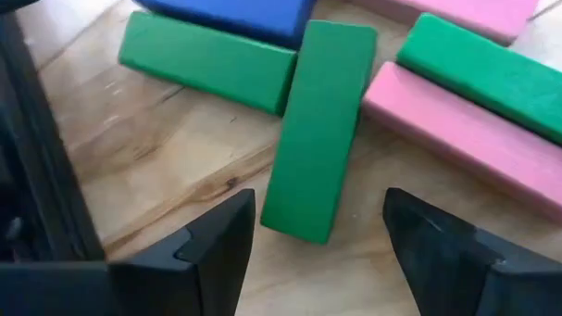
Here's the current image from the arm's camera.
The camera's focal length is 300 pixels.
Q: Is the pink block at (463,149) neither right of the centre nor in the exact middle of the photo?
A: no
Q: To shrink the gap between the green block at (318,130) and the pink block at (463,149), which way in the picture should the green block at (318,130) be slid, right or left?
A: right
